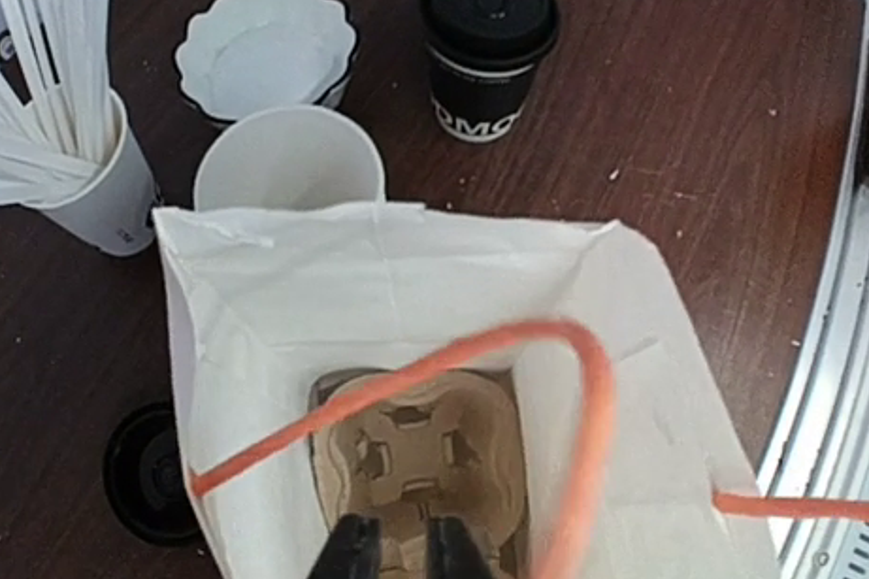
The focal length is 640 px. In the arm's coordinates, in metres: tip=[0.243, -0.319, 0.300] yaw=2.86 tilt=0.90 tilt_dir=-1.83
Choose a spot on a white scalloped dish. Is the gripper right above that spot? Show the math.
White scalloped dish: pixel (272, 44)
Where the gripper would land: (414, 522)
Offset right in the image ≈ -0.113 m
Offset up in the image ≈ 0.346 m
Image right, in the arm's axes = (cos(yaw), sin(yaw)) = (cos(2.86), sin(2.86)) = (-0.961, 0.278)
Image up, in the arm's axes = (-sin(yaw), cos(yaw)) = (-0.278, -0.961)
Move = offset right × image right + offset up × image up = -0.113 × (-0.961, 0.278) + 0.346 × (-0.278, -0.961) = (0.012, -0.364) m
Target = tip + move = (0.243, -0.319) + (0.012, -0.364) = (0.255, -0.683) m
Distance to move = √(0.012² + (-0.364)²) = 0.364 m
Lined up (within 0.02 m)? 0.364 ≥ 0.02, so no
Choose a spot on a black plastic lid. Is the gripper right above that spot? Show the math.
Black plastic lid: pixel (489, 14)
Where the gripper would land: (414, 522)
Offset right in the image ≈ 0.045 m
Offset up in the image ≈ 0.269 m
Image right, in the arm's axes = (cos(yaw), sin(yaw)) = (cos(2.86), sin(2.86)) = (-0.961, 0.278)
Image up, in the arm's axes = (-sin(yaw), cos(yaw)) = (-0.278, -0.961)
Move = offset right × image right + offset up × image up = 0.045 × (-0.961, 0.278) + 0.269 × (-0.278, -0.961) = (-0.118, -0.246) m
Target = tip + move = (0.243, -0.319) + (-0.118, -0.246) = (0.125, -0.565) m
Distance to move = √((-0.118)² + (-0.246)²) = 0.273 m
Lined up (within 0.02 m)? 0.273 ≥ 0.02, so no
